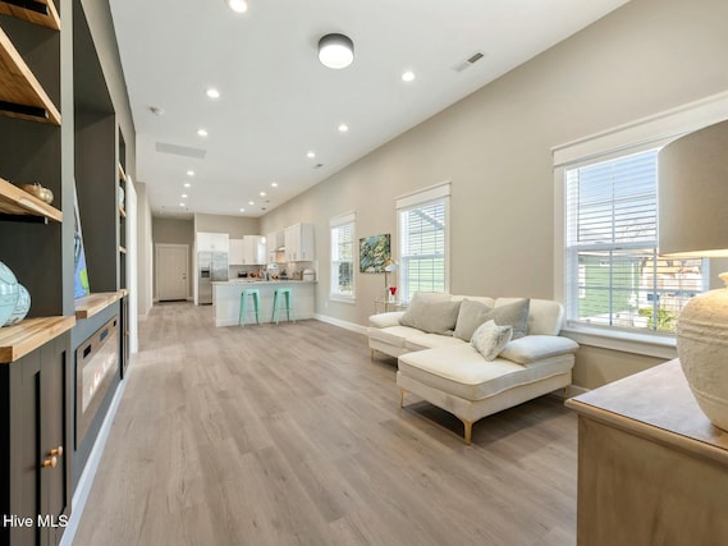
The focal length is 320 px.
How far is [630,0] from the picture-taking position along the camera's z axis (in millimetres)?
2472

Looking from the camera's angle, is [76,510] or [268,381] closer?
[76,510]

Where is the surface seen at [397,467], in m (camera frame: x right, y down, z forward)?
(0.20, 1.18, 1.92)

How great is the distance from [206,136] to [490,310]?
4692mm

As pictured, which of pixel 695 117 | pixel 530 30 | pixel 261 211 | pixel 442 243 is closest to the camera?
pixel 695 117

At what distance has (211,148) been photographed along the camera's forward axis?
5304 millimetres

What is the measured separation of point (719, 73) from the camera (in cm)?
212

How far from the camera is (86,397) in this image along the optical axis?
1772mm

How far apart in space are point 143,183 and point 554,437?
8689 mm

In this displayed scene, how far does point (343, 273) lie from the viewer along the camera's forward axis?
666cm

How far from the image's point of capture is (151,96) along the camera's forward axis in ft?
12.1

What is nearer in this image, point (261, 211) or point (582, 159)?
point (582, 159)

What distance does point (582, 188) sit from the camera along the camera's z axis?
284cm

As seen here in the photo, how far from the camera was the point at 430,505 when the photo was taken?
1610mm

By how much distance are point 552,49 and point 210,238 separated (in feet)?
33.8

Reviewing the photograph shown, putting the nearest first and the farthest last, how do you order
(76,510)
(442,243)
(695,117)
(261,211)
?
(76,510) → (695,117) → (442,243) → (261,211)

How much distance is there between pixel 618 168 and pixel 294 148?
4.44 metres

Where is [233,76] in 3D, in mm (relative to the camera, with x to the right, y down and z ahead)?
(-1374, -2069, 3323)

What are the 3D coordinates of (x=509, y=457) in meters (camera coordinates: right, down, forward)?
(0.92, 1.17, 2.02)

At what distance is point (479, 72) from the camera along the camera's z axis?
3.32 meters

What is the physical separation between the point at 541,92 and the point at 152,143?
5.45 m

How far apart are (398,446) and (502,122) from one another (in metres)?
3.30
